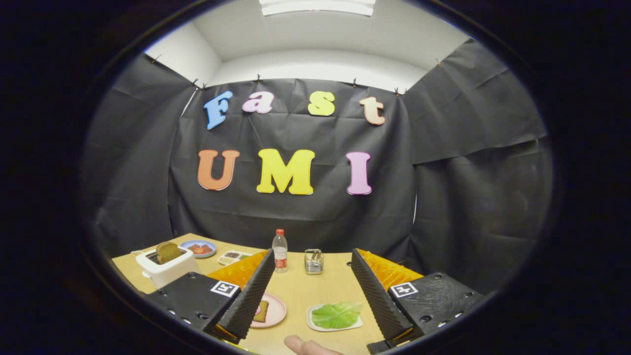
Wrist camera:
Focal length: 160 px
Estimate how far from the lens the small white dish at [234, 257] is. [cm] Format: JSON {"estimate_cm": 59.0}
Report the depth value at the wooden bench at [315, 286]. [cm] Format: JSON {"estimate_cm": 47.0}
Please report the distance between the lens and the spot at pixel [202, 216]. [cm] Format: JSON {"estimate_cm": 83.6}
What's the z-distance of the spot at pixel [308, 63] from the camera? [cm] Format: JSON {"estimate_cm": 103.4}
Is the spot at pixel [391, 110] or is the spot at pixel [233, 208] the farther one from the camera? Format: JSON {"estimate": "spot at pixel [391, 110]"}
